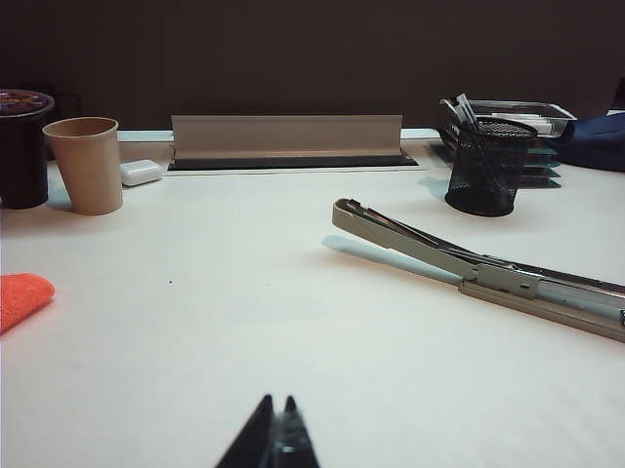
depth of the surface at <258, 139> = 71 centimeters
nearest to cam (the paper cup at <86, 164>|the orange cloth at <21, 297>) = the orange cloth
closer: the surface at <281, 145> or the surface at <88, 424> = the surface at <88, 424>
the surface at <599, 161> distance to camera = 70 centimeters
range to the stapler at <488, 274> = 38 centimeters
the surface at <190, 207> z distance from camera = 53 centimeters
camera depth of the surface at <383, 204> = 56 centimeters
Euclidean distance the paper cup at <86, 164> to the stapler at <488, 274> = 42 centimeters
